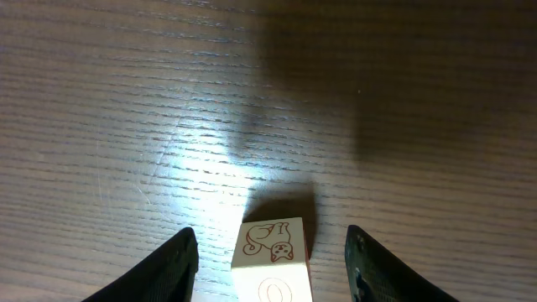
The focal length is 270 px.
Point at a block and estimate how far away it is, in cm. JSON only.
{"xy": [269, 263], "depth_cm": 10.4}
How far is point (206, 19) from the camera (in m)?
0.100
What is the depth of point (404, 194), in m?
0.122
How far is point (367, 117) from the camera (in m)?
0.110
